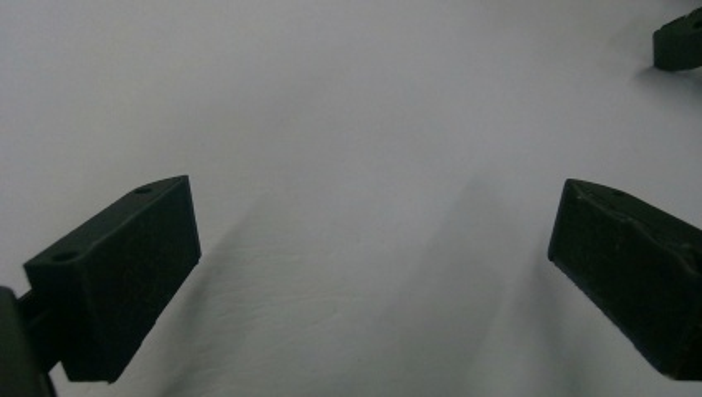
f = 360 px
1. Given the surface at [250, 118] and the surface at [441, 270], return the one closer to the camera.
The surface at [441, 270].
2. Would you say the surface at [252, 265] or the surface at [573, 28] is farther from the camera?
The surface at [573, 28].
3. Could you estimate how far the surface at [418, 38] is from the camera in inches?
5.9 in.
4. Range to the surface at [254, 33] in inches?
5.9 in.
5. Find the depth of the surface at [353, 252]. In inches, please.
4.3 in.
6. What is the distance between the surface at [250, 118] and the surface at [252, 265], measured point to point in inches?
2.2 in.
